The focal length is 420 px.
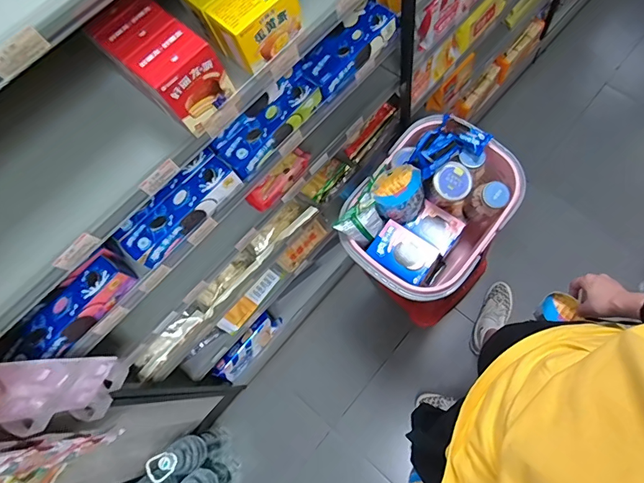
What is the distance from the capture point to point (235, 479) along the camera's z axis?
149.6 centimetres

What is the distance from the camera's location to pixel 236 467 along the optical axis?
4.862ft

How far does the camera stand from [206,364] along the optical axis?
1.28m

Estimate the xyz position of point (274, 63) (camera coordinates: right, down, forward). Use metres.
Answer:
(-0.066, -0.265, 0.647)

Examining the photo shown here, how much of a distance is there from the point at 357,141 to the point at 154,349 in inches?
27.20

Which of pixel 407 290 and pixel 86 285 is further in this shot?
pixel 407 290

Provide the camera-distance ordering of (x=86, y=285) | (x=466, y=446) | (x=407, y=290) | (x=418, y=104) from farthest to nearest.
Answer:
(x=418, y=104), (x=407, y=290), (x=86, y=285), (x=466, y=446)

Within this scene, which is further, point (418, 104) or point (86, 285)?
point (418, 104)

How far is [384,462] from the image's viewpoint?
1502 millimetres

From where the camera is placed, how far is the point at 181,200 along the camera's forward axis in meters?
0.75

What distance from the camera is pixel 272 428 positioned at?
1.56m

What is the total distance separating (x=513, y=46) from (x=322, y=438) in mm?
1651

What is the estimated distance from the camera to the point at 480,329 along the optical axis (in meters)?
1.41

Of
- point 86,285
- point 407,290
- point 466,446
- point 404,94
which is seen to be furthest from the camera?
point 404,94

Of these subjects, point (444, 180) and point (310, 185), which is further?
point (310, 185)

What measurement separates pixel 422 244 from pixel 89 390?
2.244ft

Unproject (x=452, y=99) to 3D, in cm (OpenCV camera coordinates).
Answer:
(45.3, -49.0, 141.3)

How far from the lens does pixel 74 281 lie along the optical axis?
0.74 metres

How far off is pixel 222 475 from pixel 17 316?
0.97 metres

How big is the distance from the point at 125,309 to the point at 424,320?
1024 millimetres

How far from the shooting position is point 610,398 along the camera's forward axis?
33.5 centimetres

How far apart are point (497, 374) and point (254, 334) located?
39.20 inches

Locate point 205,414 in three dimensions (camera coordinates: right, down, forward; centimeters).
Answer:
(-35.2, 54.1, 139.2)
